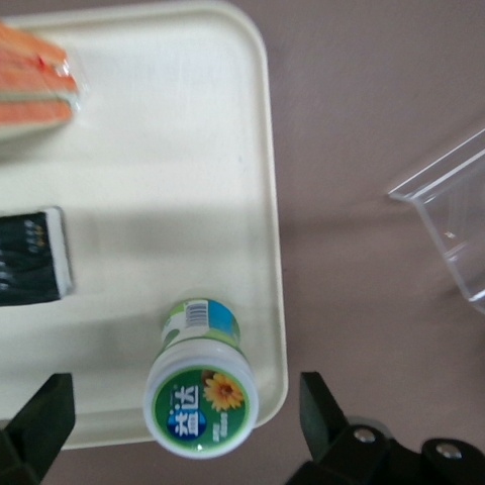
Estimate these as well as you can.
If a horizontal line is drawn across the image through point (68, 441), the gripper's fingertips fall above it.
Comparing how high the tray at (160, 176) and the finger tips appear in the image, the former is higher.
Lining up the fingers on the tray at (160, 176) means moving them 24mm left and 83mm up.
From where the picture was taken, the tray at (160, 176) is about 240mm away.
